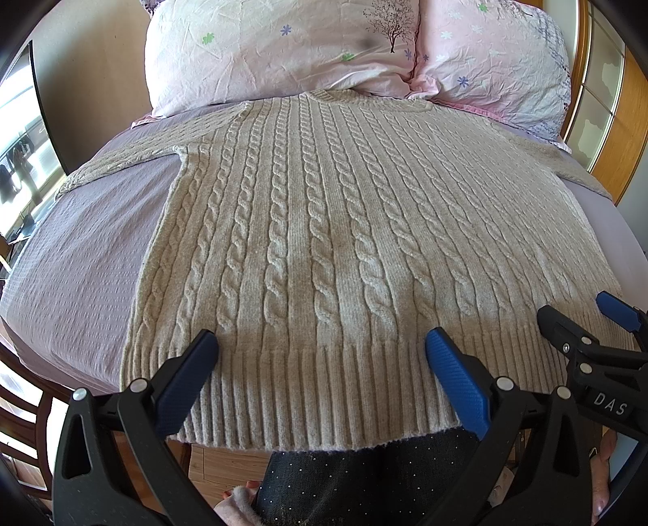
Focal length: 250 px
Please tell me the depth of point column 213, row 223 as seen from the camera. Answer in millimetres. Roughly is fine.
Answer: Around 159 mm.
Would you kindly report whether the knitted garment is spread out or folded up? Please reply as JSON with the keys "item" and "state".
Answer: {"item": "knitted garment", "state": "spread out"}
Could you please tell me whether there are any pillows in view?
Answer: Yes, there are two patterned pillows at the top of the photo.
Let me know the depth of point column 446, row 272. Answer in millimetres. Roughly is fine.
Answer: Around 132 mm.
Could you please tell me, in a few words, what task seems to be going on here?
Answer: Folding a sweater on a bed
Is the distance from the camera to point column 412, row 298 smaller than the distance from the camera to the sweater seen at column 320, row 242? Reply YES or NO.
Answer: YES.
